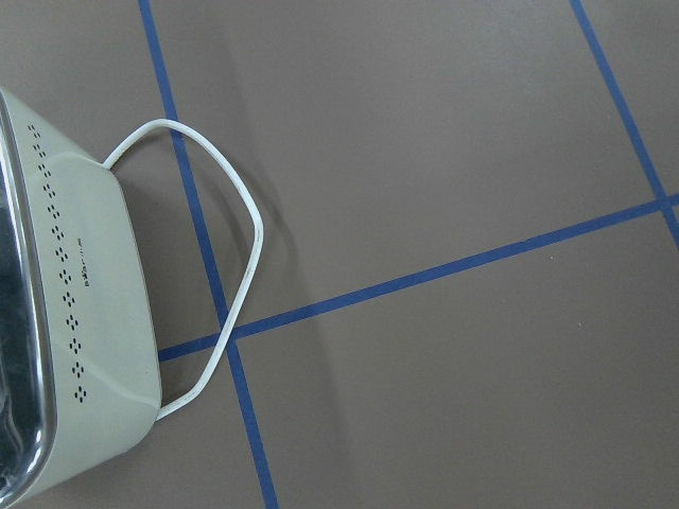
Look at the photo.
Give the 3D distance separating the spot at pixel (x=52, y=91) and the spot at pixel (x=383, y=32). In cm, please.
31.7 cm

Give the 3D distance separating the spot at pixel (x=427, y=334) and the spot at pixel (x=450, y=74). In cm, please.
24.2 cm

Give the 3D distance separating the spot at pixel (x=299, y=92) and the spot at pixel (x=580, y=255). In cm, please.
29.2 cm

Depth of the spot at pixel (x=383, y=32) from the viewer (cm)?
46.9 cm

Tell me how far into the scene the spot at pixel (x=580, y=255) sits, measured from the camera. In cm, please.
43.1 cm

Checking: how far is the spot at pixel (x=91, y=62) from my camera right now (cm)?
46.5 cm

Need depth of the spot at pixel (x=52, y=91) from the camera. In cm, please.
46.0 cm

